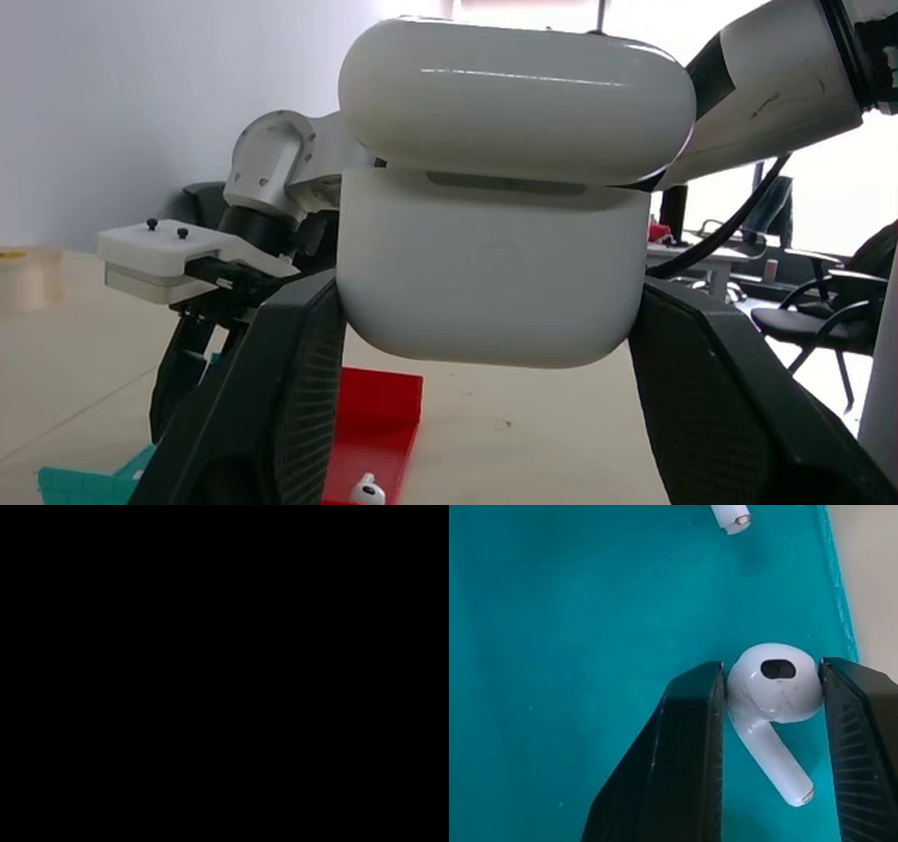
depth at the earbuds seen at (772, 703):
3.8 inches
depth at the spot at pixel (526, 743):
5.9 inches
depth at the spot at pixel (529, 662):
5.8 inches
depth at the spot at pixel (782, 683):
3.8 inches
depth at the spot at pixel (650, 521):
5.5 inches
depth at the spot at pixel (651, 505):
5.5 inches
